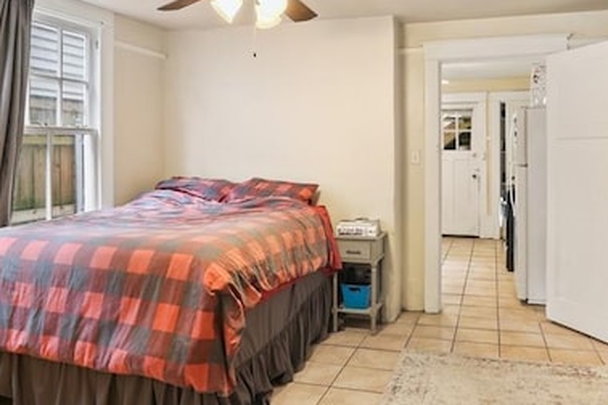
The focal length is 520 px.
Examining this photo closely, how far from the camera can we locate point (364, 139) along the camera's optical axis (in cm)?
393

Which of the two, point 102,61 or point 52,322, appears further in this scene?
point 102,61

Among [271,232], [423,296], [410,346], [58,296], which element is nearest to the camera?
[58,296]

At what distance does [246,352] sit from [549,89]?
2802mm

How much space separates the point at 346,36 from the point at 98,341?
8.96 ft

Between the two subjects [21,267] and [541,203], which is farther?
[541,203]

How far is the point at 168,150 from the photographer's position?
15.1ft

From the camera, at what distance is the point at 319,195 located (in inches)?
161

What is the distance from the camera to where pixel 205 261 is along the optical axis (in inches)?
87.9

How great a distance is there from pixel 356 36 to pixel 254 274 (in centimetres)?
223

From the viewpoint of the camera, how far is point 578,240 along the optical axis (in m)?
3.51

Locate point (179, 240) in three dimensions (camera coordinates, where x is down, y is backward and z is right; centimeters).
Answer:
(16, -240, -55)

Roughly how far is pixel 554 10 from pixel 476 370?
8.42ft

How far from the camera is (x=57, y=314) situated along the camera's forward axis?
2420 mm

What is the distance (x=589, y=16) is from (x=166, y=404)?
12.2 feet

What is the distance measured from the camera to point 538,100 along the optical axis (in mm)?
4167

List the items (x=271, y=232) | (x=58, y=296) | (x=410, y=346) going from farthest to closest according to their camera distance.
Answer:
(x=410, y=346) > (x=271, y=232) > (x=58, y=296)

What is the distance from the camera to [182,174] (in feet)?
14.9

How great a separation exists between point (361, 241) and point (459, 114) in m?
4.45

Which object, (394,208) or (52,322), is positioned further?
(394,208)

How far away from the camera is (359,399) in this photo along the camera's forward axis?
2.77 m

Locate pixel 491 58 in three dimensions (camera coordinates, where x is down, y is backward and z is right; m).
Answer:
(-1.11, -3.83, 1.45)

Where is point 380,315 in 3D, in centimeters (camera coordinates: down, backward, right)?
(85, -398, 59)
